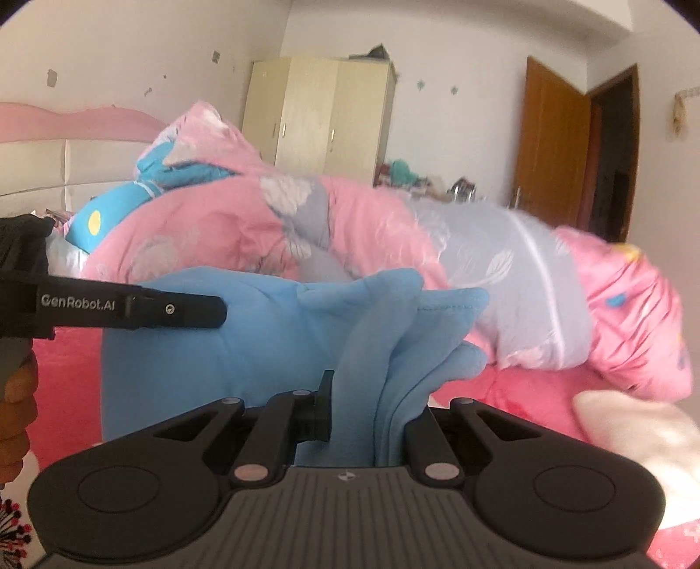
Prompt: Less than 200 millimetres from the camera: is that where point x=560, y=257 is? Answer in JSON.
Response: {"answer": false}

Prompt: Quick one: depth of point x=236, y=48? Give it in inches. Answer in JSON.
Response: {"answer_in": 69.1}

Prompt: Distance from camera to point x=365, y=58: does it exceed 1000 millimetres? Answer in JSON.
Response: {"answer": true}

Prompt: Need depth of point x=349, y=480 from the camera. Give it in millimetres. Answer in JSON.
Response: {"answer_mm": 56}

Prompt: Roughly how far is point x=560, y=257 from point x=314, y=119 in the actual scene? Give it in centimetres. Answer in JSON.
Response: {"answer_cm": 192.2}

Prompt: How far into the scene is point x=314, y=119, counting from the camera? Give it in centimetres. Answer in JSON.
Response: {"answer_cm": 192.9}

